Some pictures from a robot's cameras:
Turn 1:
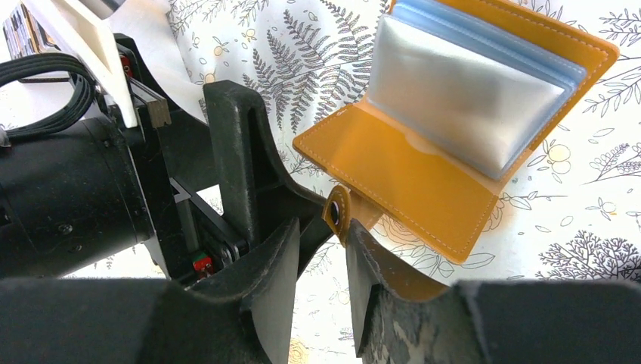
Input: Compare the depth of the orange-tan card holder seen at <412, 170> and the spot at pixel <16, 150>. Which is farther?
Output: The orange-tan card holder seen at <412, 170>
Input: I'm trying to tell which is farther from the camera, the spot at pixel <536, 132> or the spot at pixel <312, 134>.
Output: The spot at pixel <312, 134>
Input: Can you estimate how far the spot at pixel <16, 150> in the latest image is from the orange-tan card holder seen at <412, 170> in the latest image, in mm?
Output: 164 millimeters
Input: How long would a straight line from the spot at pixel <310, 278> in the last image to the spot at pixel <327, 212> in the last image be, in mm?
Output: 92 millimeters
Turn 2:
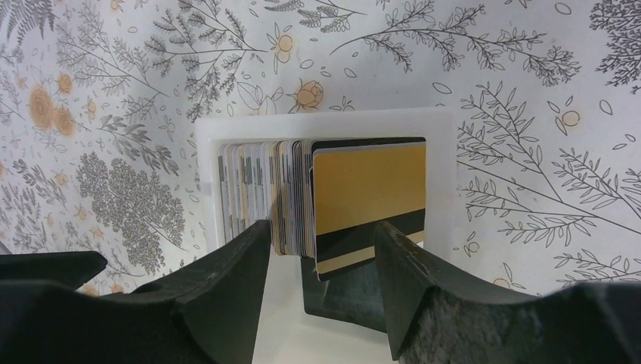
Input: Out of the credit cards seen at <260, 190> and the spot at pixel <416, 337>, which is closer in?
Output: The spot at pixel <416, 337>
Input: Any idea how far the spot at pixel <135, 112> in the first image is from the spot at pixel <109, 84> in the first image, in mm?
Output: 12 millimeters
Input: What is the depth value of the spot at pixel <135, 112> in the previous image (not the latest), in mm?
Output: 108 millimeters
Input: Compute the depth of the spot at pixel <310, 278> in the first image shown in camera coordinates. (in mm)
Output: 242 millimeters
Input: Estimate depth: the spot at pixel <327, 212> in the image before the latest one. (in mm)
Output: 168 millimeters
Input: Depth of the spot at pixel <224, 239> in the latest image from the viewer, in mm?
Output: 167 millimeters
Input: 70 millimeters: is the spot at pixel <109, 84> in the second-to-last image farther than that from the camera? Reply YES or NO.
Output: YES
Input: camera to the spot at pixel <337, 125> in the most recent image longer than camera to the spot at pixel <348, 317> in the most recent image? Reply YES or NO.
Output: NO
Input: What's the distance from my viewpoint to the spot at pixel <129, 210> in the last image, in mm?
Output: 315 millimeters
